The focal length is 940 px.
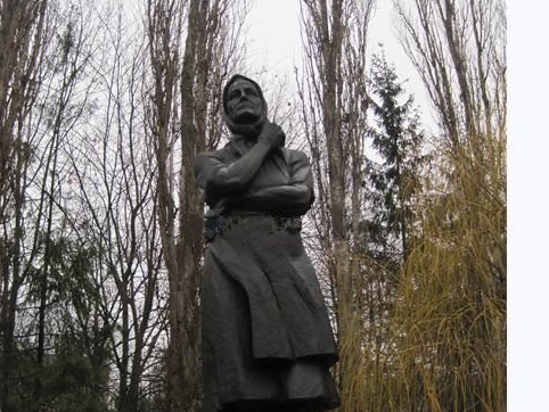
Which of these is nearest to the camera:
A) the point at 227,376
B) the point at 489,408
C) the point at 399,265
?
the point at 227,376

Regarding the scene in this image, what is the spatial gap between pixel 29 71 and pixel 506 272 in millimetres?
6678

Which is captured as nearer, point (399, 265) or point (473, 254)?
point (473, 254)

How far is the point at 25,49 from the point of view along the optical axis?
40.4 feet

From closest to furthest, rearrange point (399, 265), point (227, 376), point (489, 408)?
point (227, 376) < point (489, 408) < point (399, 265)

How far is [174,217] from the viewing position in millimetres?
12080

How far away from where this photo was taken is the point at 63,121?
512 inches

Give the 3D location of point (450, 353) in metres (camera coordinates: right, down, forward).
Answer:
(1.82, 1.52, 9.68)

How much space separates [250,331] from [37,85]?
8.88m

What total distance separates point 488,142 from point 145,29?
540 centimetres

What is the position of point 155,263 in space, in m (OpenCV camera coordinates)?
(-1.63, 0.79, 12.77)

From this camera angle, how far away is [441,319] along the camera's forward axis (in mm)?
9776

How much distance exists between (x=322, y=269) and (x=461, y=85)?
3134mm

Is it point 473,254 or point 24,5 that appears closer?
point 473,254

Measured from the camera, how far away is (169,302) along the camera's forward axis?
39.2ft

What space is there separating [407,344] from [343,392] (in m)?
0.95

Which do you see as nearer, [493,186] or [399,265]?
[493,186]

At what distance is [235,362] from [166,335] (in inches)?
318

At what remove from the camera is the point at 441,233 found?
10.1m

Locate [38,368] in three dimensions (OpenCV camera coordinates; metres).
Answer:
(-2.99, 2.06, 11.75)

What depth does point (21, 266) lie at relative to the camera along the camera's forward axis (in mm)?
12047

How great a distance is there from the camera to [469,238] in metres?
9.87

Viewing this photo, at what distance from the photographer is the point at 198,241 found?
1187cm
